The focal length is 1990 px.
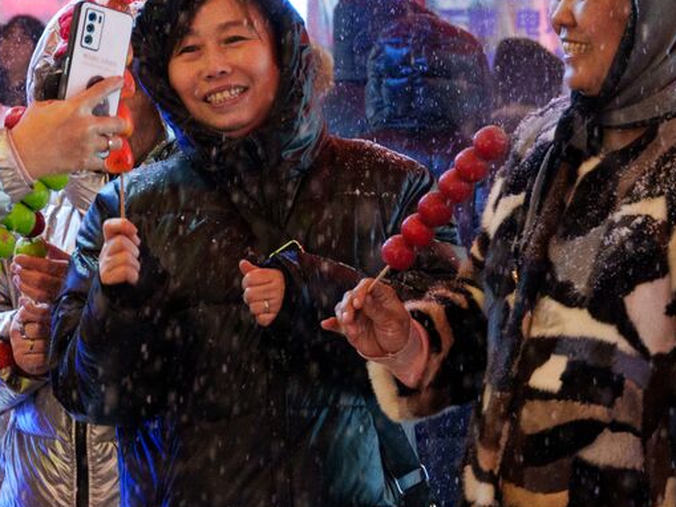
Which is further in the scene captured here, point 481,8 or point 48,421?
point 481,8

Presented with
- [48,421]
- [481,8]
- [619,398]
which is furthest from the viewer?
[481,8]

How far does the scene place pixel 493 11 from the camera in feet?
38.7

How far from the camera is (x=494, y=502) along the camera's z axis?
251 cm

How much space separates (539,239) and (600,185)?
104 mm

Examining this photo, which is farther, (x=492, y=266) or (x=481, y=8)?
(x=481, y=8)

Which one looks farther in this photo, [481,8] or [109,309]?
[481,8]

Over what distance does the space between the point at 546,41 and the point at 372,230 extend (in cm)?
991

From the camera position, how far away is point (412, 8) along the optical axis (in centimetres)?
558

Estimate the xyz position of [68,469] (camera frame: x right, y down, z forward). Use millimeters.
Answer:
(-416, 333, 3043)

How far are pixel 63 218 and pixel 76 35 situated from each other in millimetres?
334

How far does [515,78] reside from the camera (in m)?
7.36

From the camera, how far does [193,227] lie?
8.90 ft

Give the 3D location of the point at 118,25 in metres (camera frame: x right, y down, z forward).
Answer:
(-0.34, -0.35, 3.07)

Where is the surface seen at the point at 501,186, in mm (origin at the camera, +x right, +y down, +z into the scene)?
(219, -90, 2714)

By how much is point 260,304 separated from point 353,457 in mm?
263

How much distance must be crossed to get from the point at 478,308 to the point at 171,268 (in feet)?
1.38

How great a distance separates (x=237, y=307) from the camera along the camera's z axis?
2683 mm

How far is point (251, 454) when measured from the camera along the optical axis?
2.62 meters

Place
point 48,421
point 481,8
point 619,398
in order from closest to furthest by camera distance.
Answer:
1. point 619,398
2. point 48,421
3. point 481,8

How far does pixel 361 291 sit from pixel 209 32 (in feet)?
1.56

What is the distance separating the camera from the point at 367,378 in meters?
2.71

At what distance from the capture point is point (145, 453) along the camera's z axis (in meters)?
2.70
